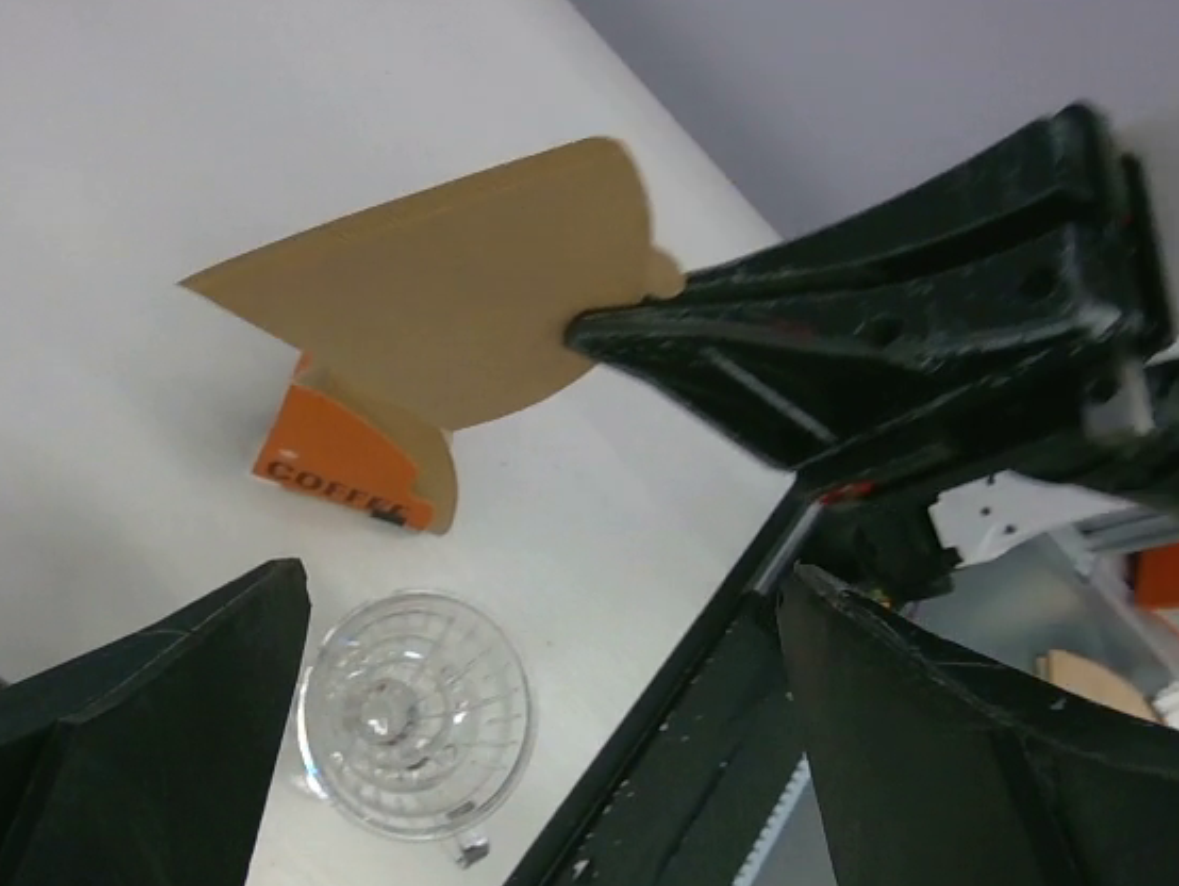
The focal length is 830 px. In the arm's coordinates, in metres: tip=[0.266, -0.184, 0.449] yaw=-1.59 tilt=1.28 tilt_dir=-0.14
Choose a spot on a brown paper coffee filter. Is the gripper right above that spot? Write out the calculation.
Brown paper coffee filter: pixel (439, 297)
Going straight down, the gripper lands at: (327, 716)
Gap right in the picture: about -0.010 m (measured in the arm's xy plane; from this camera angle, the point appears right of the landing spot)
Gap up in the picture: about 0.087 m
Picture right, in the arm's axes = (cos(yaw), sin(yaw)) = (cos(-1.59), sin(-1.59)) = (-0.019, -1.000)
Picture up, in the arm's axes = (-sin(yaw), cos(yaw)) = (1.000, -0.019)
Move = gap right * picture right + gap up * picture up = -0.010 * (-0.019, -1.000) + 0.087 * (1.000, -0.019) = (0.087, 0.008) m
New position = tip + move = (0.266, -0.184) + (0.087, 0.008) = (0.353, -0.176) m
Distance to move = sqrt(0.087^2 + 0.008^2) = 0.087 m
Lined up (within 0.02 m)? 0.087 >= 0.02, so no
